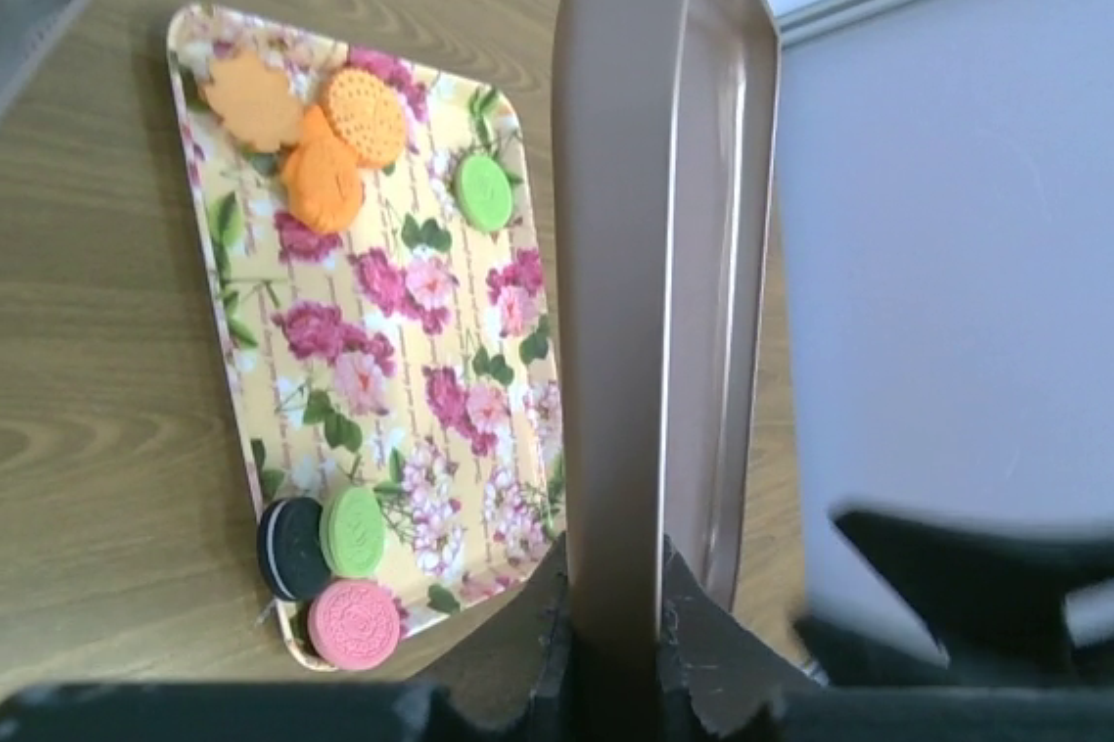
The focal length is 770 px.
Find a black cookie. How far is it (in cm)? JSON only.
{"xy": [292, 566], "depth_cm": 32.9}
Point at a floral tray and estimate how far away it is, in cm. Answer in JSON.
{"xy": [388, 343], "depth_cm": 40.4}
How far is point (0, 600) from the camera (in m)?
0.269
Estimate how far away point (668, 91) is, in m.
0.074
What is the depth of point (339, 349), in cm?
38.1
